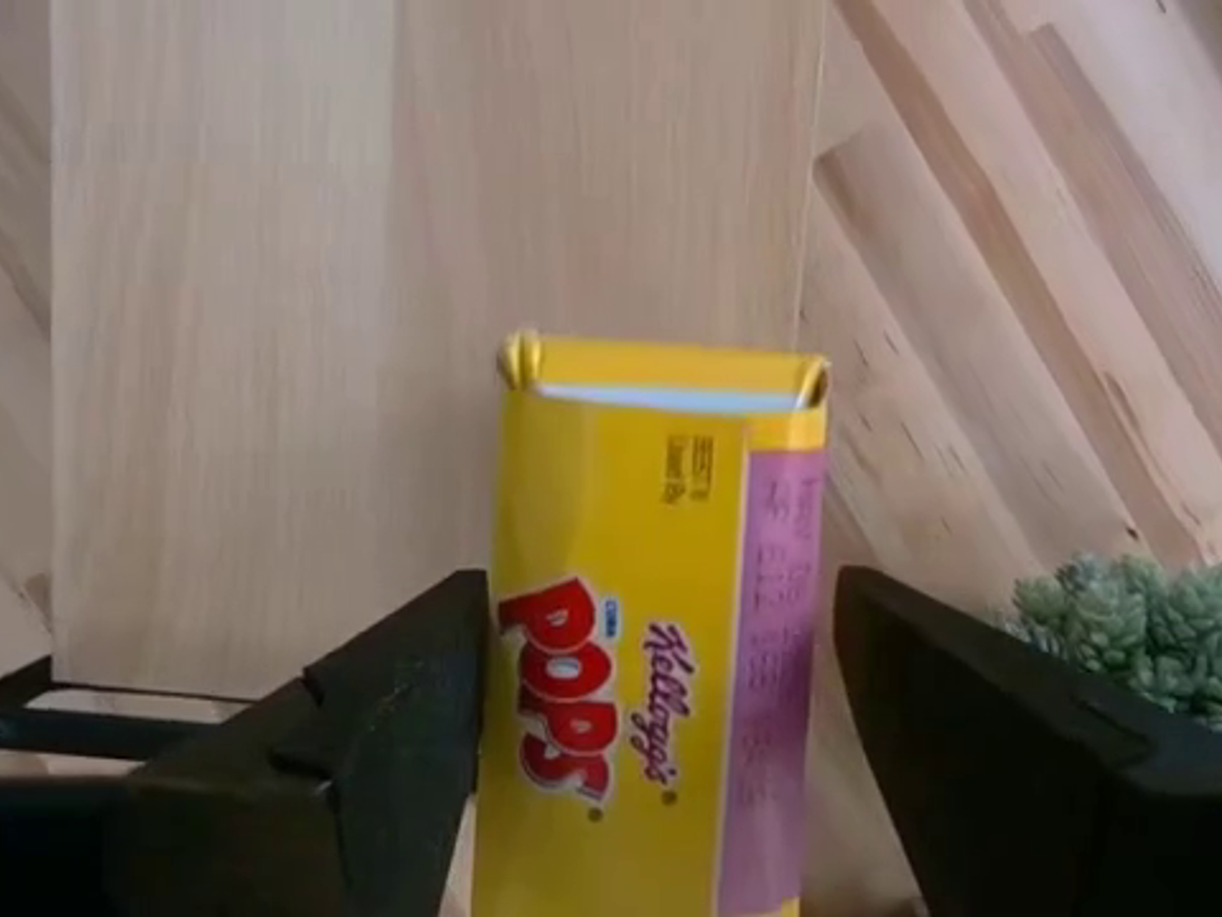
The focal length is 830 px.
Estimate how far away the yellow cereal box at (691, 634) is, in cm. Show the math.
True size ≈ 3.6 cm
Edge pixels: (495, 624), (810, 641)
Apparent size = sqrt((810 - 495)^2 + (641 - 624)^2) = 315 px
Distance from the camera = focal length * true size / apparent size = 830 * 3.6 / 315 = 9.5 cm
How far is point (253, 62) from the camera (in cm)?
21.0
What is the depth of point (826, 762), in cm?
37.9
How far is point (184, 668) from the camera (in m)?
0.23
